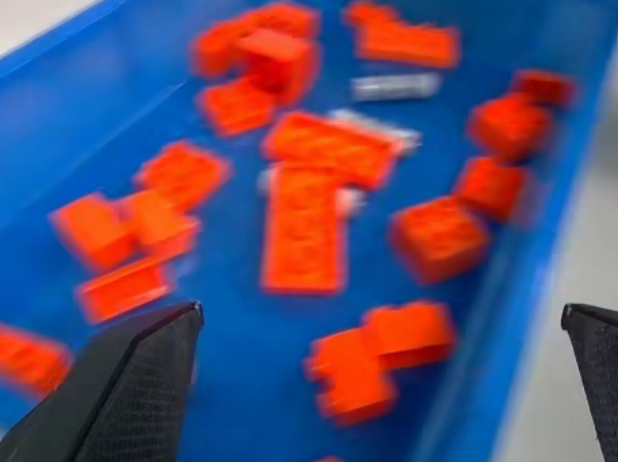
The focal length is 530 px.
the orange brick at column 441, row 242, width
Measure in cm.

3.6 centimeters

Where along the depth axis is the orange brick at column 441, row 242, counting from the camera in cm?

22.1 centimeters

